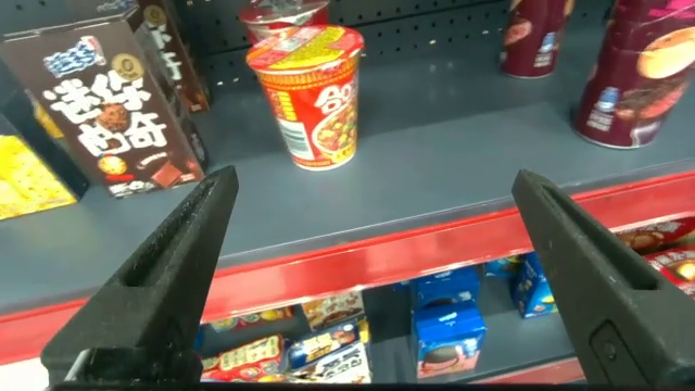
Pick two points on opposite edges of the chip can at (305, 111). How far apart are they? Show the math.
Actual span ≈ 12.3 cm
Endpoints: (305, 27), (305, 167)
Span in pixels = 167 − 27 = 140 px
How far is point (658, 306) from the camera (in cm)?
7.3
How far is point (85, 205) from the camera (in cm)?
33.9
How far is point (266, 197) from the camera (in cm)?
32.1
